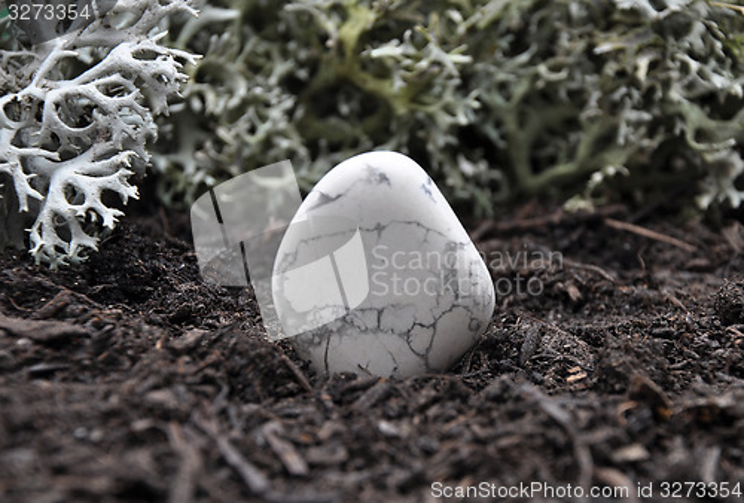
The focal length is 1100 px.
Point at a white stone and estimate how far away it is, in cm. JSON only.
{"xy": [380, 274], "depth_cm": 12.0}
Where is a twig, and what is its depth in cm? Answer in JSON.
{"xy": [569, 430], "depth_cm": 9.9}
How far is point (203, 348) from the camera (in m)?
0.11
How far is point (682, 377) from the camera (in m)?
0.12
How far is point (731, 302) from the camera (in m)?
0.13
